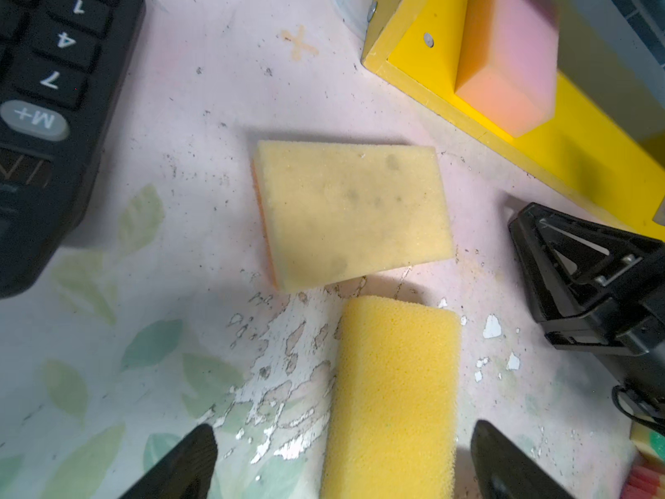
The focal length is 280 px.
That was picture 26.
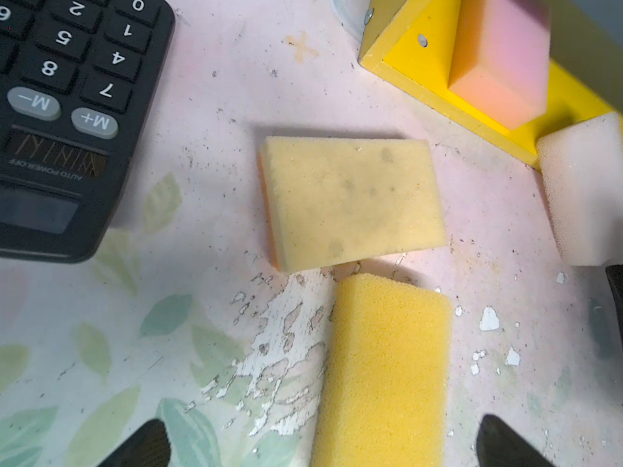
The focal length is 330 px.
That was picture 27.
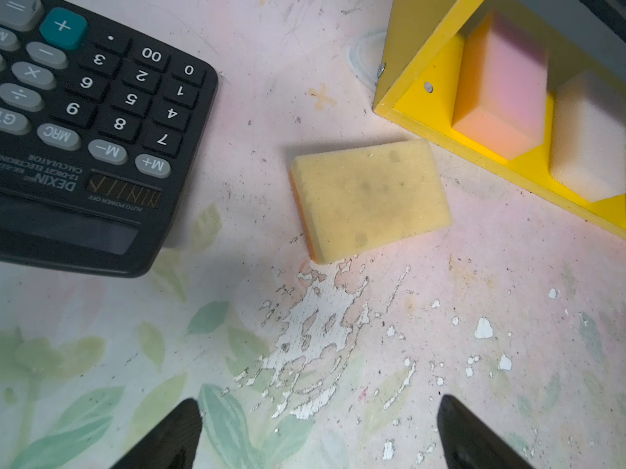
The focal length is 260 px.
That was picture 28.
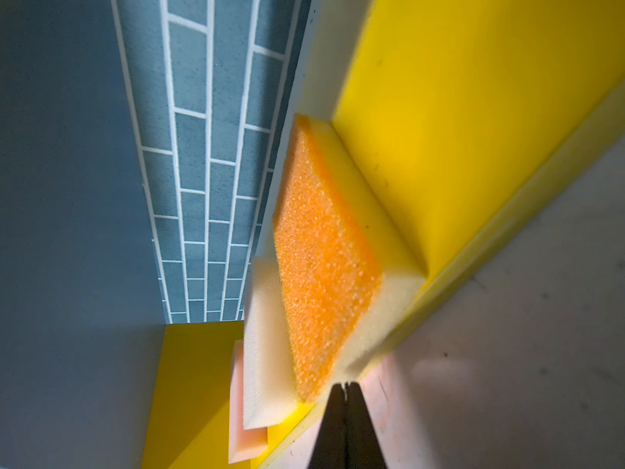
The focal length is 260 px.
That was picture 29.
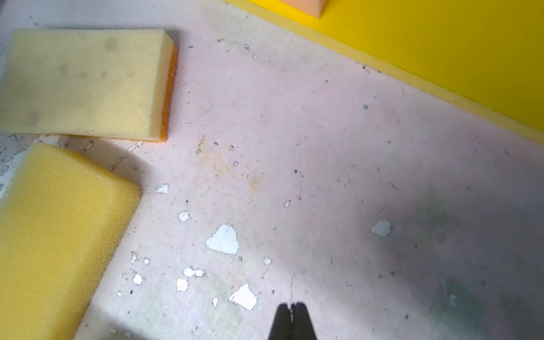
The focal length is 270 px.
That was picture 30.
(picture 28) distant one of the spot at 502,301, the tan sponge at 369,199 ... spot at 502,301
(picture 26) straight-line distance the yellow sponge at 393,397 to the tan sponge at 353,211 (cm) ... 9.4
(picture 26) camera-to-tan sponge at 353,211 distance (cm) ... 15.4
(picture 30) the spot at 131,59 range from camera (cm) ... 18.0
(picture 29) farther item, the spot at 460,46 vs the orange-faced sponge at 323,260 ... orange-faced sponge at 323,260
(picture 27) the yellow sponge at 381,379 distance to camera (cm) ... 17.4
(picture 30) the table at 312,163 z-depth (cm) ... 17.3
